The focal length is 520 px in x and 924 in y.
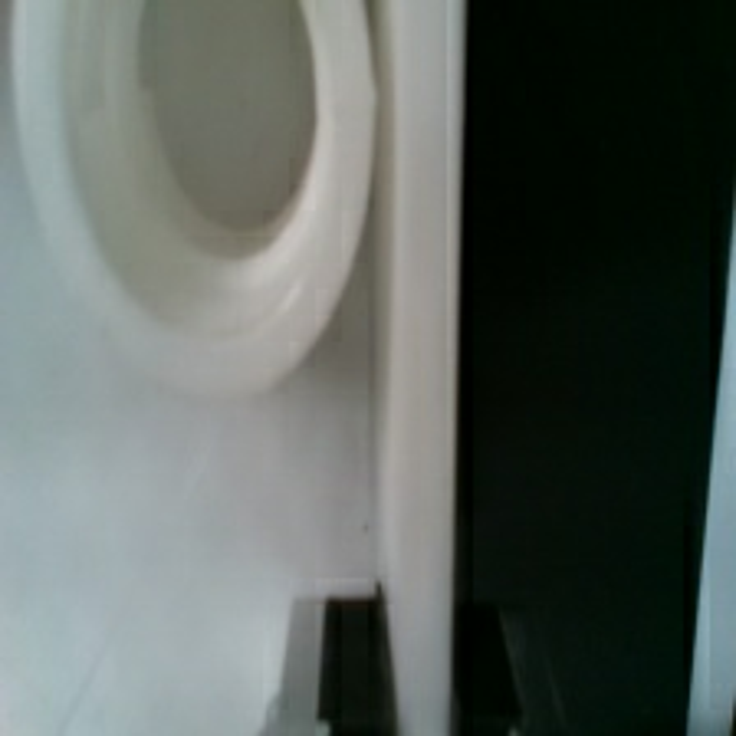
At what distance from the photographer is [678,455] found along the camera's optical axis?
102 millimetres

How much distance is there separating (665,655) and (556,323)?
1.98 inches

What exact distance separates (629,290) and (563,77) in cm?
2.6

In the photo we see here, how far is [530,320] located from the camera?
9.4 centimetres

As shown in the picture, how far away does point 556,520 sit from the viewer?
0.101m

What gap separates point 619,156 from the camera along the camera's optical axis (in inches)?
3.56

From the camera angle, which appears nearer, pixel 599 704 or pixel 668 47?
pixel 668 47

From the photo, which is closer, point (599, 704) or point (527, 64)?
point (527, 64)

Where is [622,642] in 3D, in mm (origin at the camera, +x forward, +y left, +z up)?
(108, -52, -33)

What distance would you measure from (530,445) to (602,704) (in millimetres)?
39

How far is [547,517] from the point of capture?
3.98 inches

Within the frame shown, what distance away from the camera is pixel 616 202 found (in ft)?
0.301

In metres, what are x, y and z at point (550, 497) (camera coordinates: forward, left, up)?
(0.100, -0.034, -0.015)

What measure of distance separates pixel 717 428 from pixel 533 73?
0.055 meters

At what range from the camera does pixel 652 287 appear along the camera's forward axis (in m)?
0.095

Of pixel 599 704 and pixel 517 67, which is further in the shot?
pixel 599 704

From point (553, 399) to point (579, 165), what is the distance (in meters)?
0.024

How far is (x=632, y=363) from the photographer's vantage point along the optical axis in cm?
9.7

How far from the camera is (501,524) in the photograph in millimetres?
101

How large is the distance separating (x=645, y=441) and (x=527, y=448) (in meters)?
0.023

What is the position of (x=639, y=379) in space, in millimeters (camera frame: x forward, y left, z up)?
(98, -50, -2)
